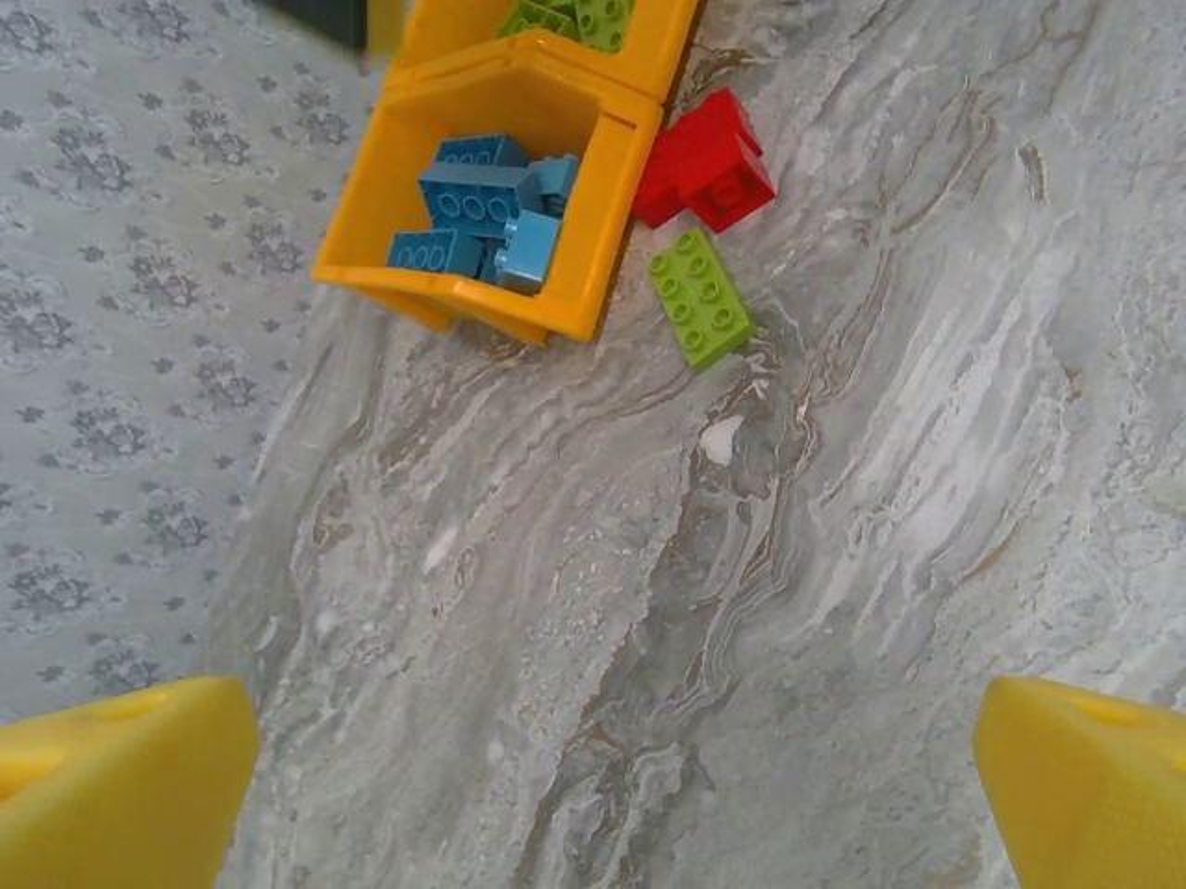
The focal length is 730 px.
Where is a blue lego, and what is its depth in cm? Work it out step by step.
Location: (471, 199)
Edge pixels: (477, 236), (482, 166)
Apparent size = √((482 - 477)² + (236 - 166)²) = 70 px
Real size ≈ 3.6 cm
Distance from the camera = focal length × real size / apparent size = 730 × 3.6 / 70 = 37.5 cm
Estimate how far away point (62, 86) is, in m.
0.47
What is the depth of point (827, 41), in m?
0.33
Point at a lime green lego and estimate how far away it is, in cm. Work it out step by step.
Location: (701, 304)
Edge pixels: (667, 315), (731, 282)
Apparent size = √((731 - 667)² + (315 - 282)²) = 72 px
Real size ≈ 3.2 cm
Distance from the camera = focal length × real size / apparent size = 730 × 3.2 / 72 = 32.4 cm
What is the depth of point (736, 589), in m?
0.28
